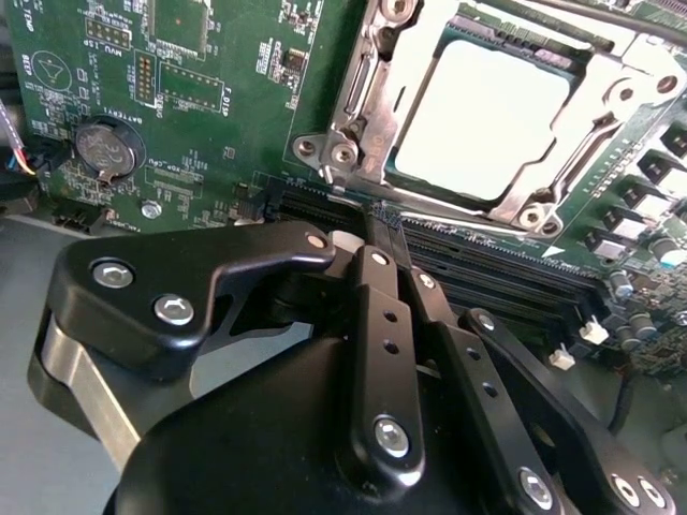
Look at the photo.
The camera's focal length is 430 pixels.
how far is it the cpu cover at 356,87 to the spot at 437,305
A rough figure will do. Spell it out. sixty-seven millimetres
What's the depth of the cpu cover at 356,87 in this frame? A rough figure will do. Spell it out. one hundred twenty-four millimetres
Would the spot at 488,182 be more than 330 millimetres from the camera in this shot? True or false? false
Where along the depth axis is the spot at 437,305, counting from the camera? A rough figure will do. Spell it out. one hundred nineteen millimetres
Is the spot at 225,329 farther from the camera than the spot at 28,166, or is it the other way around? the spot at 28,166
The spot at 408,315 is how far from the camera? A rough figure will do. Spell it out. ninety-eight millimetres
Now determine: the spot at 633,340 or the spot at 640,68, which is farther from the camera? the spot at 633,340
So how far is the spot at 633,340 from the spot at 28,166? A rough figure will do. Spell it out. two hundred forty-five millimetres
